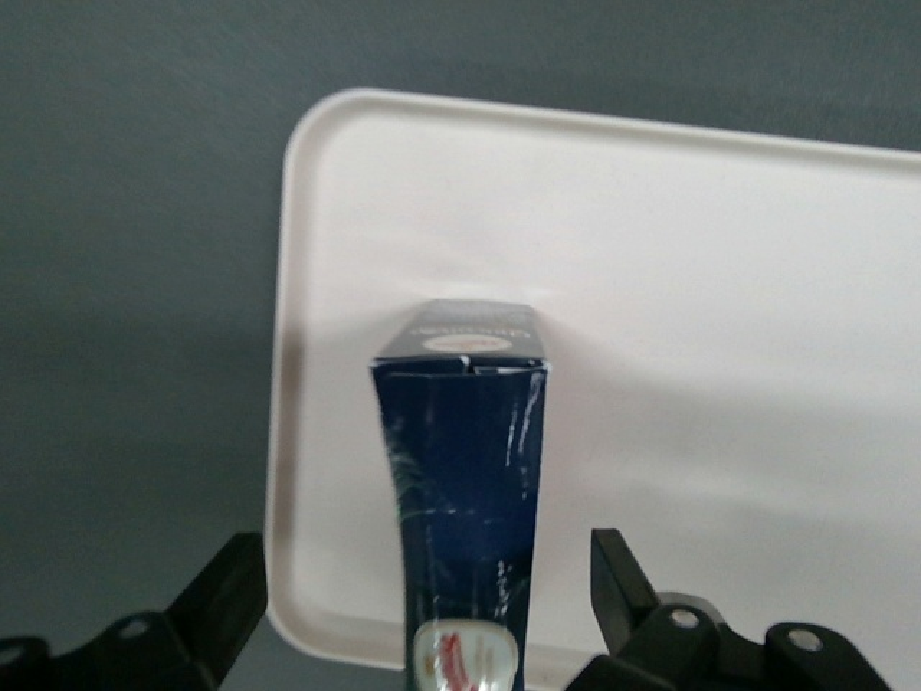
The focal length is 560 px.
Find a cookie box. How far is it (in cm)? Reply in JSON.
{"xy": [461, 461], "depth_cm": 12.4}
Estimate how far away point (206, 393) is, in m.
0.247
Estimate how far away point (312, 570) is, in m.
0.262
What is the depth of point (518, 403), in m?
0.122
